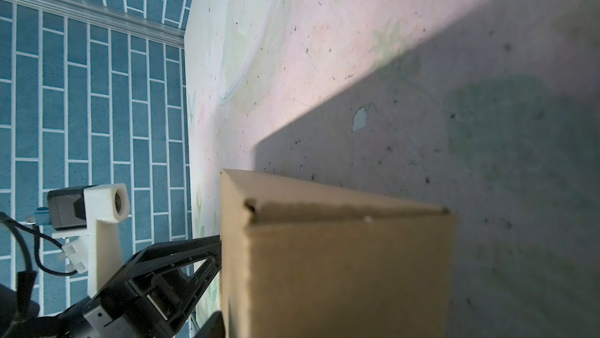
How much lateral travel brings the tool tip in line with the cardboard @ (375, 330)? Answer in a sentence.

Compared with the fingertips, the cardboard sits off to the side by 0.026 m to the right.

